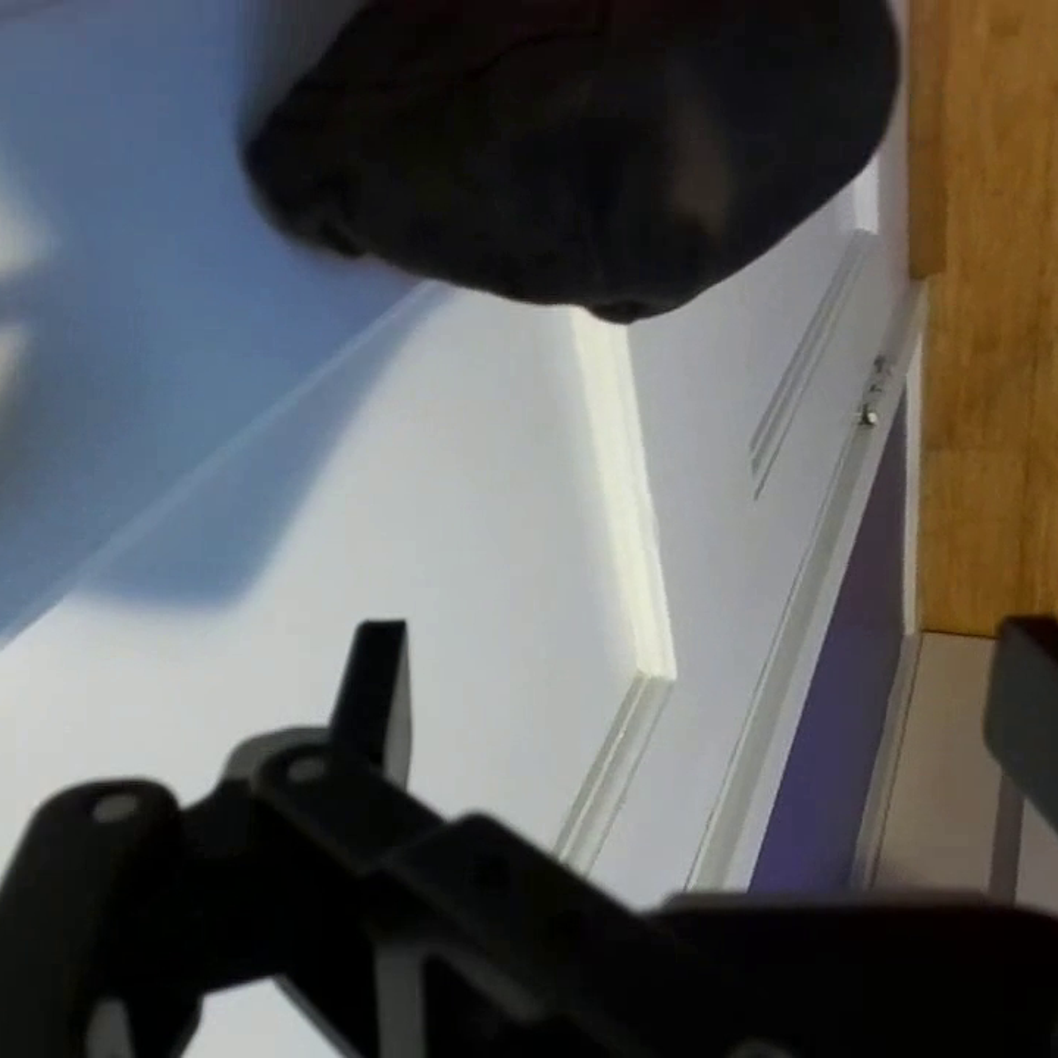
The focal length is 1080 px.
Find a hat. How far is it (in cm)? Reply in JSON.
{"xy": [575, 149], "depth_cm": 23.3}
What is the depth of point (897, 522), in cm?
137.1
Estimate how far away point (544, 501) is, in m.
0.434
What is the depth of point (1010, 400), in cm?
138.5
